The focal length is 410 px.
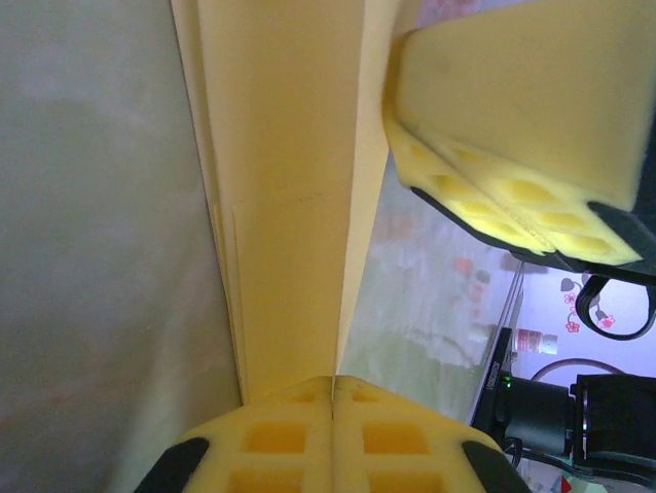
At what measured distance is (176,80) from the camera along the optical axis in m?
0.07

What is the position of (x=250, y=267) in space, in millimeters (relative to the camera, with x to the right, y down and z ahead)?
(-15, 4, 77)

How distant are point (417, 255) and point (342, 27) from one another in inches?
4.95

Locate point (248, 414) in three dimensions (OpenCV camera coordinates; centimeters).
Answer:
(-1.4, 3.0, 7.2)

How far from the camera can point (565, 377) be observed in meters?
0.67

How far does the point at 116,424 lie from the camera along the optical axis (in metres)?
0.06

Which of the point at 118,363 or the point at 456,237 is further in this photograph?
the point at 456,237

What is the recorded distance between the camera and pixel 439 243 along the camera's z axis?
0.688 ft

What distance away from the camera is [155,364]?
6.6 cm

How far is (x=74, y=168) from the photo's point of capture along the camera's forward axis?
0.174ft

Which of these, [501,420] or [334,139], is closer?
[334,139]

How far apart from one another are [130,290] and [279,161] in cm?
3.2

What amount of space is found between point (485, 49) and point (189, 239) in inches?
2.24

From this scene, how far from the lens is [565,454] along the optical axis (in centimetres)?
33.9

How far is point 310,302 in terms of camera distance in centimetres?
8.5

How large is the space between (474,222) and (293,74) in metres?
0.06

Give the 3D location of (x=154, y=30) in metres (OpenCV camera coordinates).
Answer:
(-0.027, -0.033, 0.062)

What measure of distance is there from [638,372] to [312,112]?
2.486 ft

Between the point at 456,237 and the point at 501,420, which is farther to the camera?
the point at 501,420

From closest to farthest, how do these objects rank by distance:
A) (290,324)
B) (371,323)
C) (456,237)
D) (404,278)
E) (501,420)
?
(290,324)
(371,323)
(404,278)
(456,237)
(501,420)

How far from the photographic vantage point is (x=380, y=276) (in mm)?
144

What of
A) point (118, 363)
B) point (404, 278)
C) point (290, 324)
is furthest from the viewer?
point (404, 278)

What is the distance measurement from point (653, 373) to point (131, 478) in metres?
0.77
